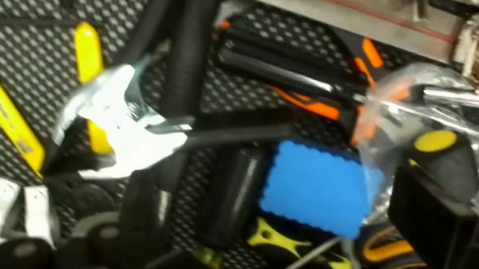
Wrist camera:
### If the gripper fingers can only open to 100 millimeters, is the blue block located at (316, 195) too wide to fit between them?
No.

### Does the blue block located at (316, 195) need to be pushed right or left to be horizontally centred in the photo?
Left.

